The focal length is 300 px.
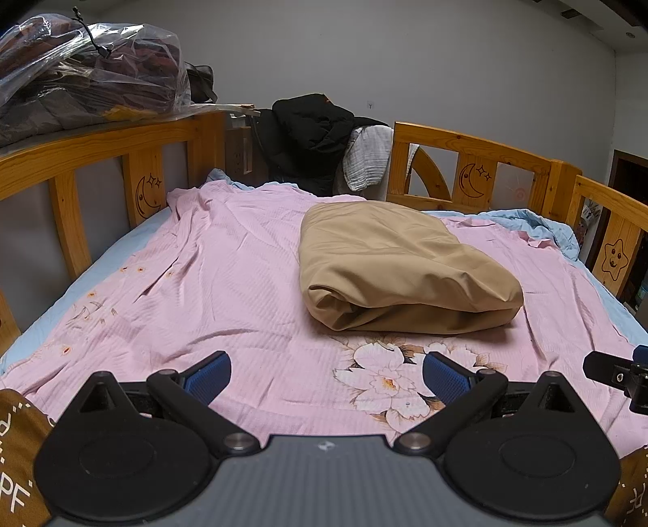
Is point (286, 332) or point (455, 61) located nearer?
point (286, 332)

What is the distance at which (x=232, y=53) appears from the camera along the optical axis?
1924 millimetres

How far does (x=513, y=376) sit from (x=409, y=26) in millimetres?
2592

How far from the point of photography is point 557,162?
645 millimetres

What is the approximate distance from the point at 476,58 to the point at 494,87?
0.28 m

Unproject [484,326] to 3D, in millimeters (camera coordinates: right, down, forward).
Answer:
(202, 62, 344)

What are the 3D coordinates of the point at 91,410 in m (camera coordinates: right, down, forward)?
(-0.073, 0.041, 0.065)

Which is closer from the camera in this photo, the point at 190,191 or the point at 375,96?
the point at 190,191

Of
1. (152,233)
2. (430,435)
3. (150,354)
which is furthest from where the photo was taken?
(152,233)

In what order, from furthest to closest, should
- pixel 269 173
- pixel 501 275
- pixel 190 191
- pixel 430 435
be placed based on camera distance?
pixel 269 173 > pixel 190 191 > pixel 501 275 > pixel 430 435

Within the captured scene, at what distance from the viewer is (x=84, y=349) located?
235 mm

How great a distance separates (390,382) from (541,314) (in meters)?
0.31

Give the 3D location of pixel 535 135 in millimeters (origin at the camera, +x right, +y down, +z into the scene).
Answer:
(1838, -1264, 1954)

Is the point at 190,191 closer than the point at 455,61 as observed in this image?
Yes

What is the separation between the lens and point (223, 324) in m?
0.30

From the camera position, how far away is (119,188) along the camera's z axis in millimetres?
474

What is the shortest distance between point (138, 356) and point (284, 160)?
3.080 feet

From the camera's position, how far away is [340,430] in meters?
0.22

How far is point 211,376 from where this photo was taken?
0.12 m

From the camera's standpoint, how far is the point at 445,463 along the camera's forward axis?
5.0 cm

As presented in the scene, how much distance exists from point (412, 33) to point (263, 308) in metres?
2.54

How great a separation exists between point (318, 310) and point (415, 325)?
0.12 metres

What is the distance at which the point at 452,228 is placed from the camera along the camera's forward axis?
685 mm
